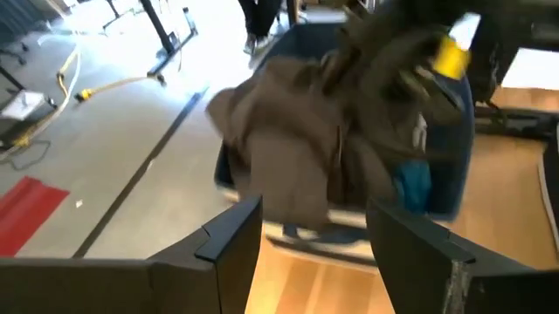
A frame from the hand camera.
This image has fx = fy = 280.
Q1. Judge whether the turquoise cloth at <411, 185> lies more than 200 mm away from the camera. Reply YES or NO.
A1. YES.

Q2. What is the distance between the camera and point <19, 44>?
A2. 3585 mm.

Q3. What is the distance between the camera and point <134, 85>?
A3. 2615 mm.

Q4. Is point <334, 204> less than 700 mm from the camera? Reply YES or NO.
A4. YES.

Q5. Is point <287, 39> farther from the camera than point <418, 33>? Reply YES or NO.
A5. YES.

